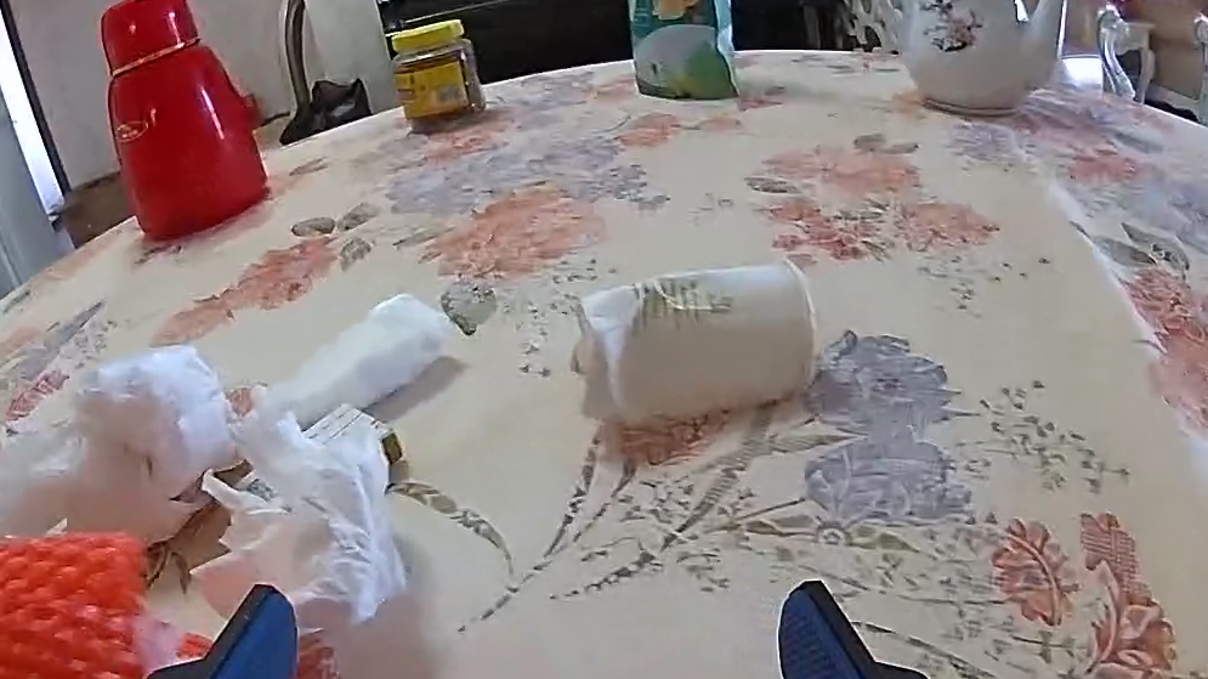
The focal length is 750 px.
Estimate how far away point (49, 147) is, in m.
3.452
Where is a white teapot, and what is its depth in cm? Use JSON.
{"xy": [975, 21], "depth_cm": 47.3}
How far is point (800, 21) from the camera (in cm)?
226.6
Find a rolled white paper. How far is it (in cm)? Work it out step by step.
Location: (704, 339)
Edges: (682, 272), (709, 415)
Size in pixels = √((709 − 682)² + (415 − 272)²) = 146 px
Physical size ≈ 5.2 cm
Distance = focal length × physical size ÷ size in pixels = 750 × 5.2 ÷ 146 = 26.7 cm
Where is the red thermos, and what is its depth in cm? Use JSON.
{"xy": [175, 119], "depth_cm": 58.0}
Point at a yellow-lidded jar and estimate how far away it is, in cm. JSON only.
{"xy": [436, 77], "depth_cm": 70.6}
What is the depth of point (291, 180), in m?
0.700
